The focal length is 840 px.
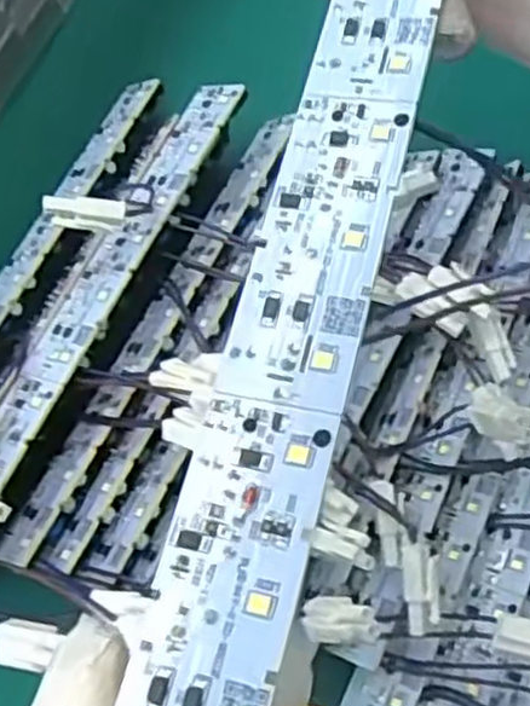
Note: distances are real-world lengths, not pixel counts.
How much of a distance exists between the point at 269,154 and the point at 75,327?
10.2 cm

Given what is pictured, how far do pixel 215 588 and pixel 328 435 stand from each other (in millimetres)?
30

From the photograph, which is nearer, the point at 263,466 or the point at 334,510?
the point at 263,466

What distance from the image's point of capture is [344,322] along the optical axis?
14.7 centimetres

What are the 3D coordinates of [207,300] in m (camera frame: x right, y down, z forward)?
(-0.021, -0.019, 0.308)

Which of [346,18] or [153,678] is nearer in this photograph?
[153,678]

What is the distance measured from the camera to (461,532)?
276mm

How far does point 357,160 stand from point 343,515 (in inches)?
4.67

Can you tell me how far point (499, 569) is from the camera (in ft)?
0.903

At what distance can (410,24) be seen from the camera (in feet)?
0.545

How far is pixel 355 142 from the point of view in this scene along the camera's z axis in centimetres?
15.9

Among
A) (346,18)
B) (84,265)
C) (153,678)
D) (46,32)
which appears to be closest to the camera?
(153,678)

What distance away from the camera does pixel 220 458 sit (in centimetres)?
14.3

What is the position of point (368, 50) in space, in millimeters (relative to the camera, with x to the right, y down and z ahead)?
(21, -62, 167)

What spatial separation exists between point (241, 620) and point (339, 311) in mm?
53

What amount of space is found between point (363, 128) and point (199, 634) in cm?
9.6

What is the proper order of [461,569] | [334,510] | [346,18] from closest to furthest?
[346,18] → [334,510] → [461,569]

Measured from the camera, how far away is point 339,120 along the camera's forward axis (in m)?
0.162

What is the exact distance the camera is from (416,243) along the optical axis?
0.313 metres

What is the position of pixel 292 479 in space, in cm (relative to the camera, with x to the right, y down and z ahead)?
(0.5, 2.1, 13.9)

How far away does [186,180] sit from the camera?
30.1 cm

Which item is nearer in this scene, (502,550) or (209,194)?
(502,550)
